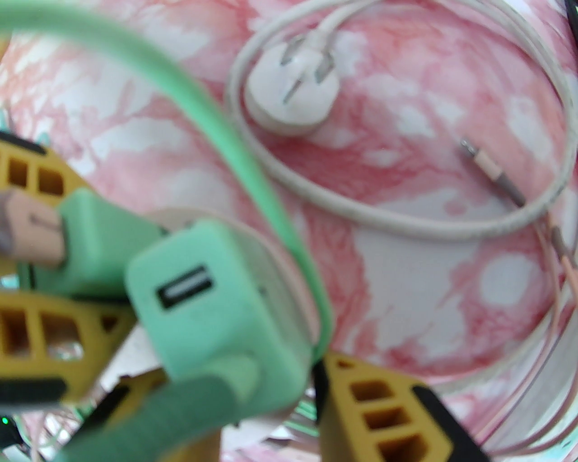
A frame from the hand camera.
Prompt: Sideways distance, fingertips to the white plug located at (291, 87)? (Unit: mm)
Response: Right: 6 mm.

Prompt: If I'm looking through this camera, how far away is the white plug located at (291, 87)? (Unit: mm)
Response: About 103 mm.

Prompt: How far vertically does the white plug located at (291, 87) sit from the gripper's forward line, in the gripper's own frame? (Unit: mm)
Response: Up: 80 mm.

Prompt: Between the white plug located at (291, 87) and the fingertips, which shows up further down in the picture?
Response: The fingertips.

